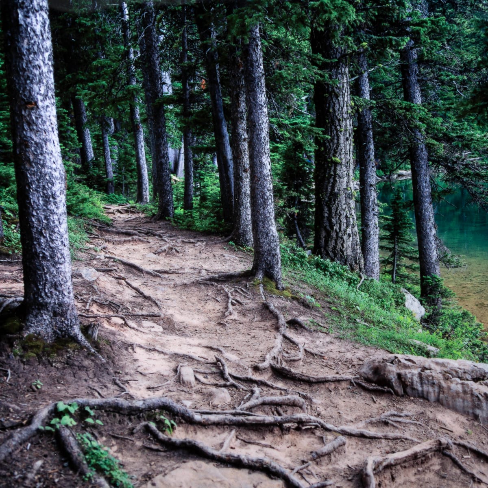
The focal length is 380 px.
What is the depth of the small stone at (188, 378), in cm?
499.6
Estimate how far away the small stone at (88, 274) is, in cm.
786.3
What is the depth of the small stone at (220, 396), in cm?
467.6
